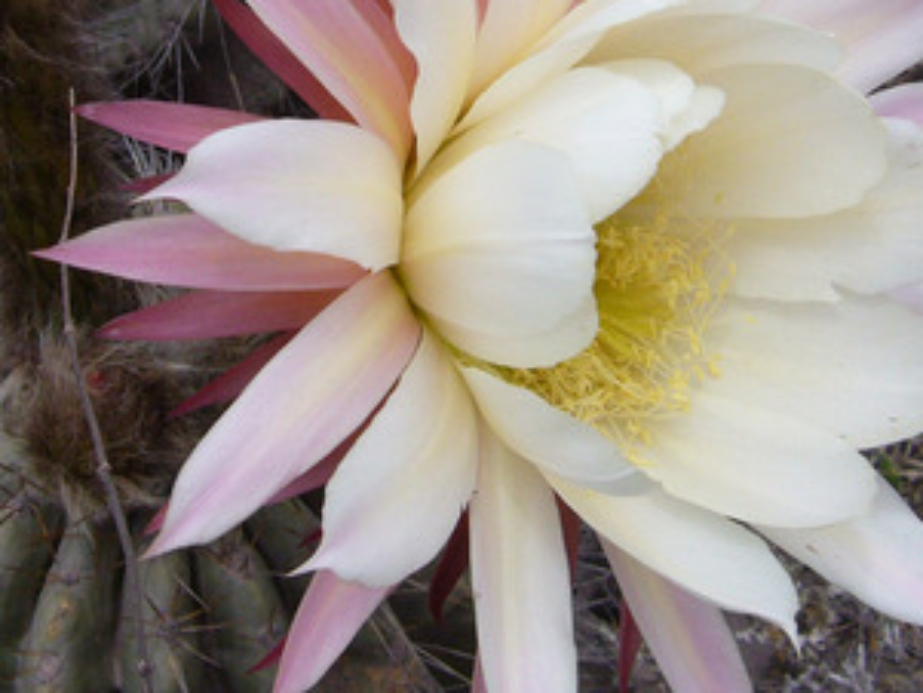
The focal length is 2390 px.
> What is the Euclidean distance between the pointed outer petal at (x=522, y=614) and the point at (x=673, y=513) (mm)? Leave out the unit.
22
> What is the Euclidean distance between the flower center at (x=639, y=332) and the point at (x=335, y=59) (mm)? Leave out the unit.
60
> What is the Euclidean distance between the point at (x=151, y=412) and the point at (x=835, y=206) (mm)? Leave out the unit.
95
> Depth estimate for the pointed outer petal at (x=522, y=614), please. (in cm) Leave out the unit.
29
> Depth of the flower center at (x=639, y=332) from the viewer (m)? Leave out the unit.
0.32
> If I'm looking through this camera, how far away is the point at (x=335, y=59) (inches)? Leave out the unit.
12
